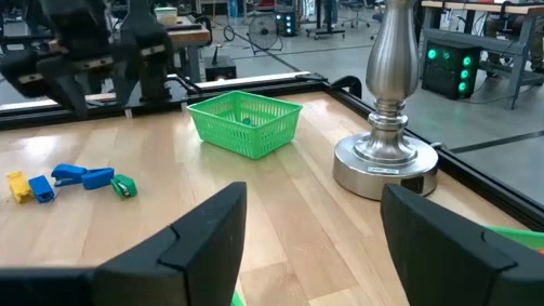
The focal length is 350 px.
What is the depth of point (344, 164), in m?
0.42
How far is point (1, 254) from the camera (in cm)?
33.5
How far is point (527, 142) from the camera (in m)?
2.30
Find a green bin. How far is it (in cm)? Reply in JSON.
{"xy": [227, 123], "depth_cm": 50.3}
